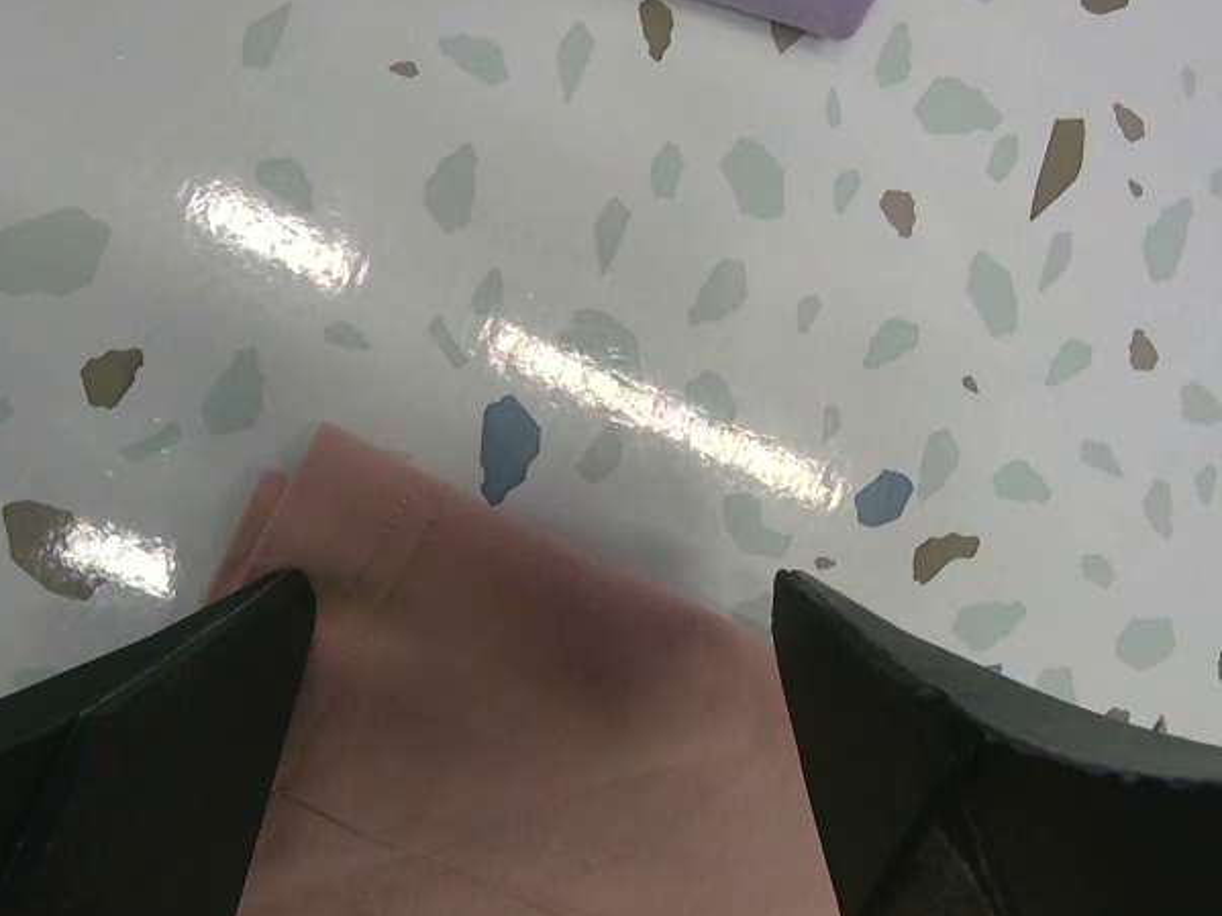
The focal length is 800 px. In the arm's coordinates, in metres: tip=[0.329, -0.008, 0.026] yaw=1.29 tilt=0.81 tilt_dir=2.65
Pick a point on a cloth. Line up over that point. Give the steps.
Cloth: at (539, 747)
Spot straight below the gripper: (524, 572)
Error right in the picture ≈ 0.003 m
Error up in the picture ≈ -0.038 m
Picture right, in the arm's axes = (cos(yaw), sin(yaw)) = (cos(1.29), sin(1.29)) = (0.277, 0.961)
Picture up, in the arm's axes = (-sin(yaw), cos(yaw)) = (-0.961, 0.277)
Move = error right × picture right + error up × picture up = 0.003 × (0.277, 0.961) + (-0.038) × (-0.961, 0.277) = (0.037, -0.008) m
Goal = tip + move = (0.329, -0.008) + (0.037, -0.008) = (0.366, -0.016) m
Length of the move = √(0.037² + (-0.008)²) = 0.038 m
Lined up before the move (within 0.02 m)? 0.038 ≥ 0.02, so no
